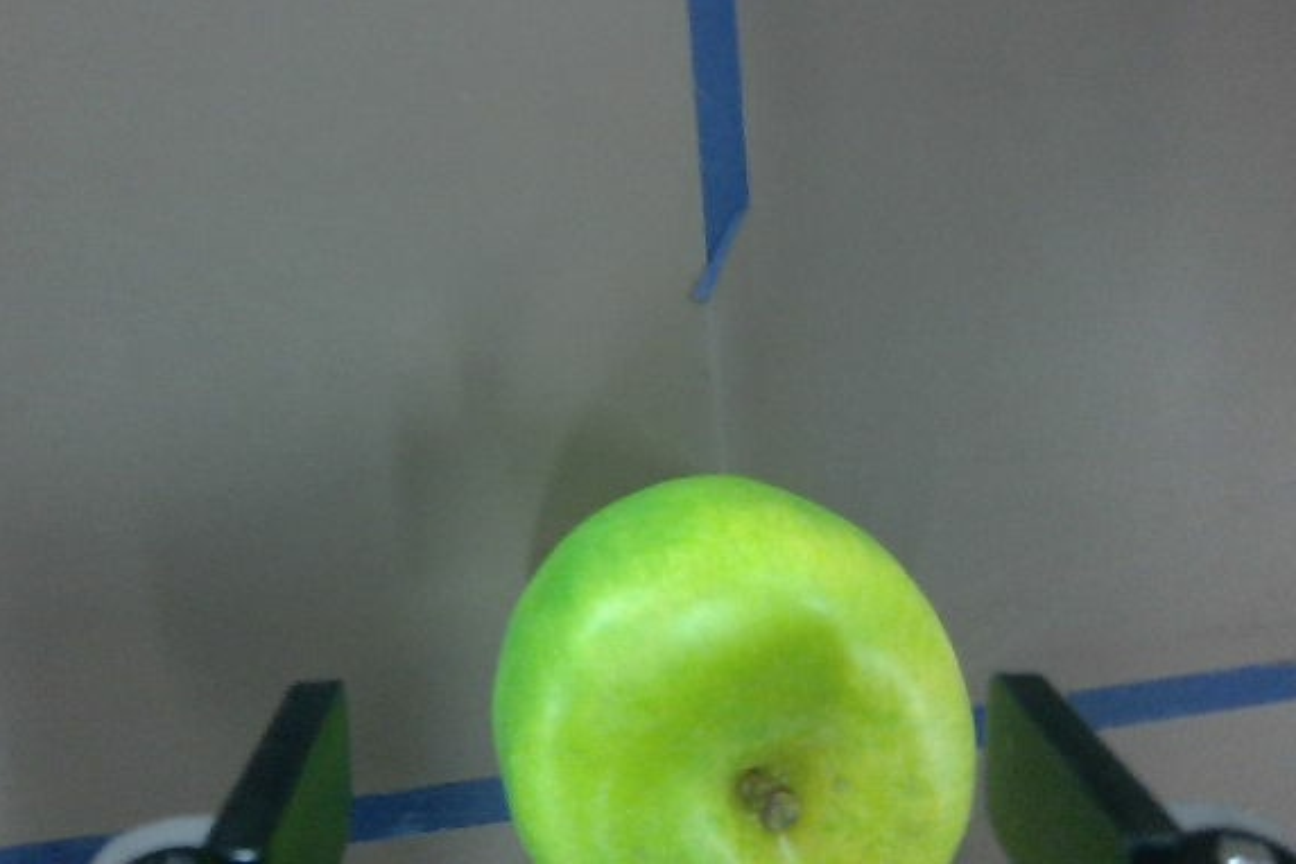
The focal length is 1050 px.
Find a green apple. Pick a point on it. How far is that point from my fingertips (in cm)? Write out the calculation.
Where the fingertips would meet: pixel (659, 701), depth ≈ 16.0 cm
Green apple: pixel (731, 684), depth ≈ 15.2 cm
Ahead = object depth - fingertip depth = 15.2 - 16.0 = -0.8 cm
Right of the fingertips ≈ 1.0 cm
Down from the fingertips ≈ -0.6 cm
Straight-line distance = sqrt(ahead^2 + right^2 + down^2) = sqrt((-0.8)^2 + 1.0^2 + (-0.6)^2) = 1.4 cm
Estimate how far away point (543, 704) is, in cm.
15.7
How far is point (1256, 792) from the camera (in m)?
0.234
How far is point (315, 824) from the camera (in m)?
0.129
